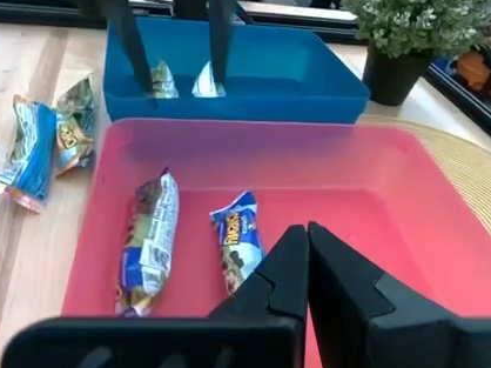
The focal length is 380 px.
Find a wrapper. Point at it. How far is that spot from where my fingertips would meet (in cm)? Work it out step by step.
Where the fingertips would meet: at (303, 238), depth: about 10.9 cm
Wrapper: at (233, 219), depth: about 28.0 cm
Forward = object depth - fingertip depth = 28.0 - 10.9 = 17.1 cm
Right of the fingertips: about -3.5 cm
Down from the fingertips: about 1.5 cm
Distance = sqrt(forward^2 + right^2 + down^2) = sqrt(17.1^2 + (-3.5)^2 + 1.5^2) = 17.5 cm
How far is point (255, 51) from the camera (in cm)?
49.0
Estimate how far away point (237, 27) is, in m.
0.468
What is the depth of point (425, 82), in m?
0.607
